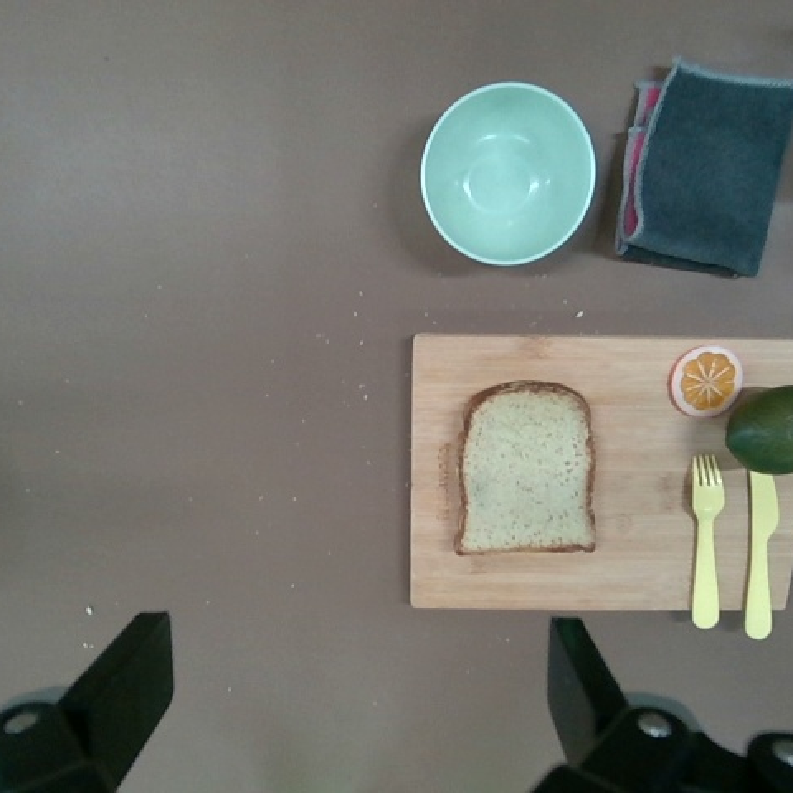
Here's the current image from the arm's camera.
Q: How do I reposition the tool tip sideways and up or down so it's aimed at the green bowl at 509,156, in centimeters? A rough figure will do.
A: 9 cm to the right, 20 cm up
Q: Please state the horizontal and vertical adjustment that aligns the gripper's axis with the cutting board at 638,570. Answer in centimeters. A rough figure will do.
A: 21 cm to the right, 13 cm down
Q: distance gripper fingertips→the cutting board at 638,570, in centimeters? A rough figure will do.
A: Around 44 cm
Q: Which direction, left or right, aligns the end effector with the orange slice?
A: Right
